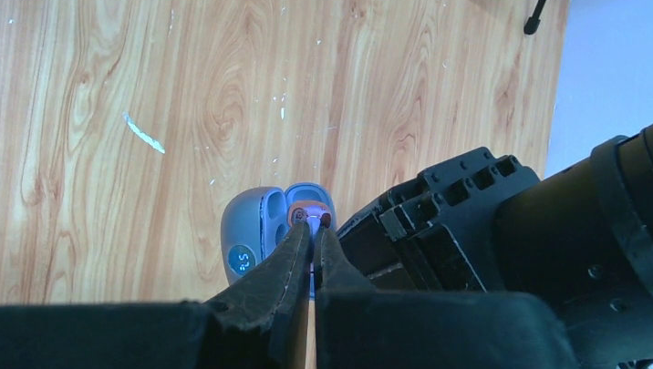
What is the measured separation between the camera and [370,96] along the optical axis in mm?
372

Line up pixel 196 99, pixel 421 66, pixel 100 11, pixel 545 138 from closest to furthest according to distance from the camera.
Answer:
1. pixel 100 11
2. pixel 196 99
3. pixel 421 66
4. pixel 545 138

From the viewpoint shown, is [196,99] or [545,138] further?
[545,138]

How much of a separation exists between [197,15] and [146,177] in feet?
0.38

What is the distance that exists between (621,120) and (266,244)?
602 mm

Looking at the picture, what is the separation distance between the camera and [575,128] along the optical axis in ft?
1.95

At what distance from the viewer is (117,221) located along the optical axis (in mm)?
248

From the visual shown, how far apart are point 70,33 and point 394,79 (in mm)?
272

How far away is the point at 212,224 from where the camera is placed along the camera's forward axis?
0.29 meters

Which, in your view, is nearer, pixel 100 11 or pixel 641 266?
pixel 641 266

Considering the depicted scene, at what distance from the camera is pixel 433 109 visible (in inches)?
17.05

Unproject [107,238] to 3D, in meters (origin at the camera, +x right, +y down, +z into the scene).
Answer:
(-0.138, 0.034, 0.245)

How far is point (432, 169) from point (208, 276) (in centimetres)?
21.4

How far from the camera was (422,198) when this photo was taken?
0.12 meters

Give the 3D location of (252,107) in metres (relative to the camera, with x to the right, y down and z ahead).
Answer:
(-0.056, -0.058, 0.298)

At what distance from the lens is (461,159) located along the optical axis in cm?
14.3

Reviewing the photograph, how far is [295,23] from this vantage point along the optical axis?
314 millimetres

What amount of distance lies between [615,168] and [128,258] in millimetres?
261

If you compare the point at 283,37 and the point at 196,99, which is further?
the point at 283,37

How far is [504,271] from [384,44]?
0.31 m

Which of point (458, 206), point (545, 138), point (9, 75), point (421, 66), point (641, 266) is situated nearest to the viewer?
point (641, 266)

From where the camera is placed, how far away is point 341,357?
31 mm

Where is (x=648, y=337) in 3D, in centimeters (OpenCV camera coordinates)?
(8.0, 3.8, 9.5)
